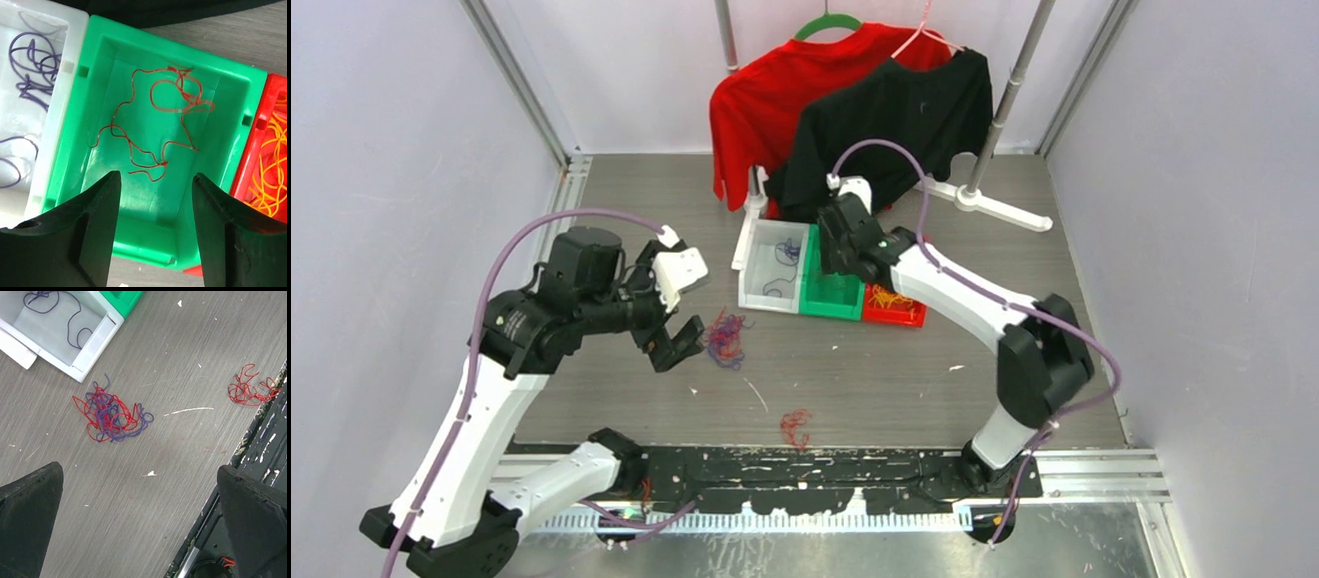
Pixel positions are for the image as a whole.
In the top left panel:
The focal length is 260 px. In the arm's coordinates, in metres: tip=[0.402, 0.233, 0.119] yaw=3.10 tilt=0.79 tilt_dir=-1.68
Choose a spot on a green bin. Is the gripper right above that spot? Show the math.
Green bin: pixel (184, 207)
Going straight down, the gripper lands at: (149, 156)
Gap right in the image ≈ 0.032 m
Gap up in the image ≈ -0.047 m
Image right, in the arm's axes = (cos(yaw), sin(yaw)) = (cos(3.10), sin(3.10)) = (-0.999, 0.042)
Image up, in the arm's axes = (-sin(yaw), cos(yaw)) = (-0.042, -0.999)
Move = gap right · image right + gap up · image up = 0.032 · (-0.999, 0.042) + (-0.047) · (-0.042, -0.999) = (-0.030, 0.048) m
New position = tip + move = (0.402, 0.233) + (-0.030, 0.048) = (0.372, 0.281) m
Length of the move = √((-0.030)² + 0.048²) = 0.057 m
Lined up (within 0.02 m)? 0.057 ≥ 0.02, so no
